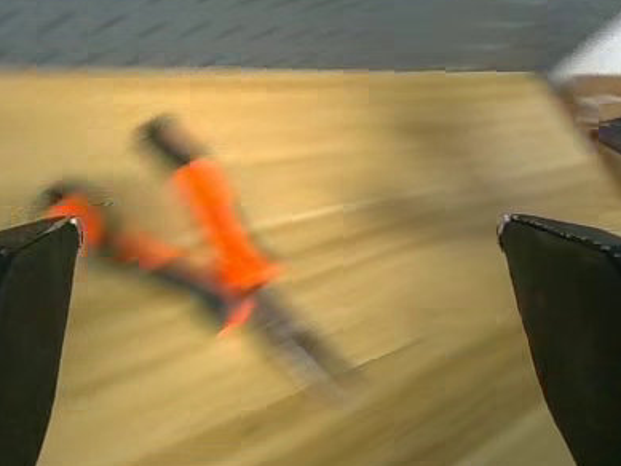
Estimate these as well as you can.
[request] Is the spot at (353, 332) at a shallower depth than the spot at (63, 262)? Return a boolean.
[reply] false
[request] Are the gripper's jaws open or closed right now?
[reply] Open, with a wide gap
[request] How much distance separates the camera from the spot @ (233, 248) in cm? Digits only.
[reply] 29.2
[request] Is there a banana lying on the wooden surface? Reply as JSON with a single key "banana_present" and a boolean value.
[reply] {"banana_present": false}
[request] Is the spot at (217, 324) more in the foreground than the spot at (203, 139)? Return a boolean.
[reply] true
[request] Verify: the spot at (187, 71) has smaller depth from the camera than the spot at (117, 19). Return a boolean.
[reply] false
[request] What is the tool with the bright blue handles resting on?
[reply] The tool's handles are orange and black, not blue, and it's resting on a wooden surface.
